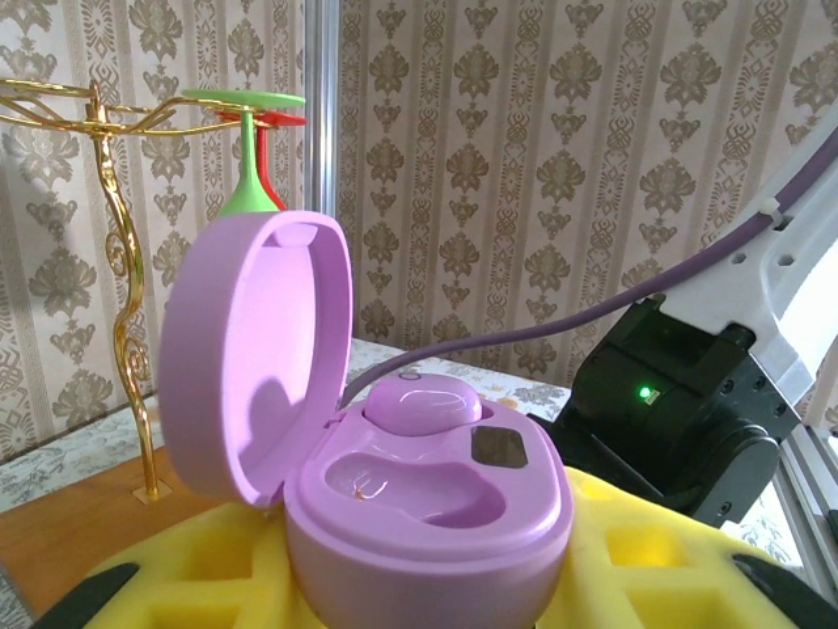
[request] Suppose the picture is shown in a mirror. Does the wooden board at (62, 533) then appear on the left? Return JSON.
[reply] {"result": "no"}
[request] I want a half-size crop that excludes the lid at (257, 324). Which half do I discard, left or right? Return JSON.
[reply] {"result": "left"}
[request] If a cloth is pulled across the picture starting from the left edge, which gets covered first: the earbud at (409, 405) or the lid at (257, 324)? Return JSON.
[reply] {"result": "the lid"}
